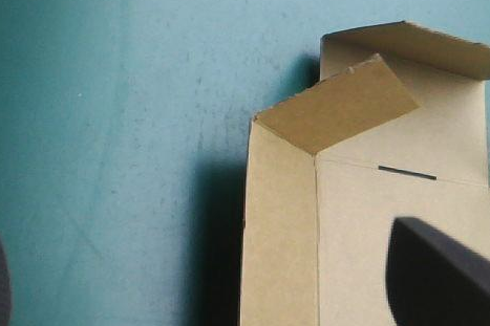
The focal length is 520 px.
### quick check: the box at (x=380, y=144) left or right of the tool tip
Format: JSON
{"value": "right"}

### How far ahead of your fingertips is the box, counting only the way the gripper faces in m? Format: JSON
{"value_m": 0.309}

